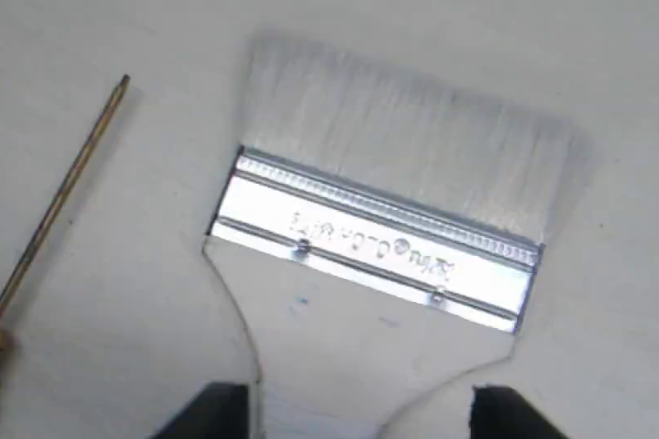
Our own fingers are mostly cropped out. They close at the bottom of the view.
lateral delta fingertips to the paintbrush
Answer in meters. right 0.005 meters
how far is the paintbrush in front of gripper along the direction its pointing
Answer in meters. ~0.107 meters
